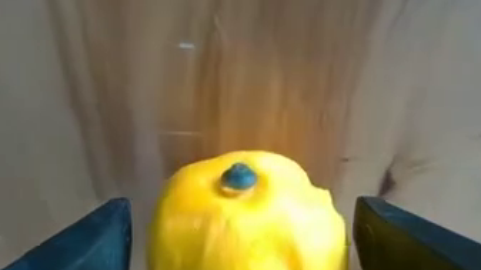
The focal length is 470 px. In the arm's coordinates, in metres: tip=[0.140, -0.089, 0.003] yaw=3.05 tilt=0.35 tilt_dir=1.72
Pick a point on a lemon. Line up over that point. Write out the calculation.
Lemon: pixel (249, 243)
Spot straight below the gripper: (253, 217)
Gap right in the picture ≈ -0.004 m
Gap up in the picture ≈ 0.014 m, ignoring height (the point only appears below the landing spot because of the viewpoint)
Picture right, in the arm's axes = (cos(yaw), sin(yaw)) = (cos(3.05), sin(3.05)) = (-0.996, 0.091)
Picture up, in the arm's axes = (-sin(yaw), cos(yaw)) = (-0.091, -0.996)
Move = gap right · picture right + gap up · picture up = -0.004 · (-0.996, 0.091) + 0.014 · (-0.091, -0.996) = (0.003, -0.014) m
Goal = tip + move = (0.140, -0.089) + (0.003, -0.014) = (0.143, -0.103) m
Distance to move = √(0.003² + (-0.014)²) = 0.014 m
Lined up before moving (within 0.02 m)? 0.014 < 0.02, so yes
